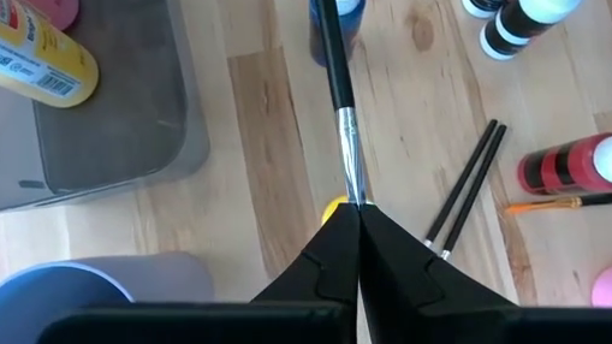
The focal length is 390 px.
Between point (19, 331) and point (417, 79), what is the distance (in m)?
0.283

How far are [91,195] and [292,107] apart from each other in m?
0.162

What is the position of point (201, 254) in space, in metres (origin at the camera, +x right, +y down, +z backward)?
(-0.075, 0.059, -0.286)

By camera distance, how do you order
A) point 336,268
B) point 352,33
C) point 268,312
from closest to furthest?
point 268,312
point 336,268
point 352,33

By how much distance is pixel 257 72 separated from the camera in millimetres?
301

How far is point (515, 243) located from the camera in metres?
0.281

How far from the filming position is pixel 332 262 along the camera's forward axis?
0.233 feet

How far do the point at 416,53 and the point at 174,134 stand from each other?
19.6 centimetres

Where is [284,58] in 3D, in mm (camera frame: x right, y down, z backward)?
(-17, -88, -301)

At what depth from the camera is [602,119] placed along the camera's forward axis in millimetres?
289

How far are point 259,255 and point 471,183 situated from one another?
0.166 meters

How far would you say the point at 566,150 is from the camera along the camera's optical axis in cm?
23.2

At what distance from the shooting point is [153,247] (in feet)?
0.945

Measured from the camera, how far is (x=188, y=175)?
0.293 m

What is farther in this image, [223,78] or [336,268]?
[223,78]

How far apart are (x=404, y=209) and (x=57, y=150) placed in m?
0.262

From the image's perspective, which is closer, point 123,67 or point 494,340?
point 494,340

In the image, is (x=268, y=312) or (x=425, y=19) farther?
(x=425, y=19)

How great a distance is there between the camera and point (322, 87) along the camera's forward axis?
298 mm

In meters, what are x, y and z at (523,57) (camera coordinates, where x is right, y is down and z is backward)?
(0.172, -0.091, -0.296)

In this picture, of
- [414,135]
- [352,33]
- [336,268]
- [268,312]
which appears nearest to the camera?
[268,312]

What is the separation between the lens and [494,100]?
0.962 feet

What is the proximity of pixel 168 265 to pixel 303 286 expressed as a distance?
184 millimetres
